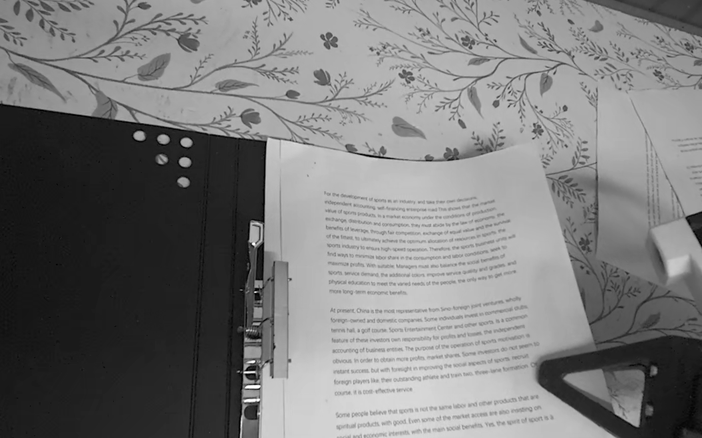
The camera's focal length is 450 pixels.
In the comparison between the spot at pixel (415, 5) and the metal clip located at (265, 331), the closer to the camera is the metal clip located at (265, 331).
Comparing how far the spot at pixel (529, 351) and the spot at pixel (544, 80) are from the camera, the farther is the spot at pixel (544, 80).
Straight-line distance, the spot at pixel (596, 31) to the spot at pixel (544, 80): 5 inches.
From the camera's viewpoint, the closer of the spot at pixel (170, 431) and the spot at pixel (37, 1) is the spot at pixel (170, 431).
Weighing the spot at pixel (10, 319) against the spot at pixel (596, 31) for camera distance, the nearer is the spot at pixel (10, 319).
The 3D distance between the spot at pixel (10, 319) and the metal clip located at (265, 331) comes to 6 inches.
